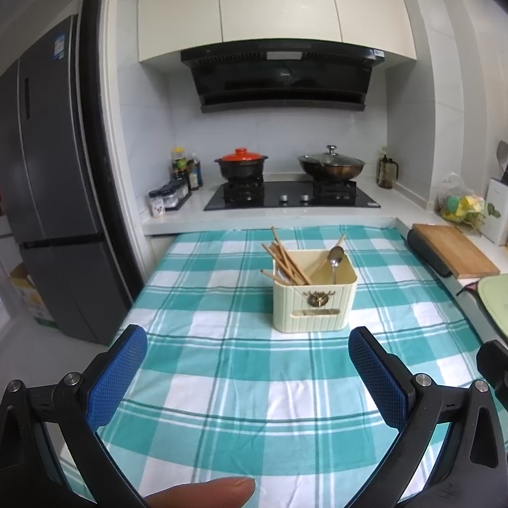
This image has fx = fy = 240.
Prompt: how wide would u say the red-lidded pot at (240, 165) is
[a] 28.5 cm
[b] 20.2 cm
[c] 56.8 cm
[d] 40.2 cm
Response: b

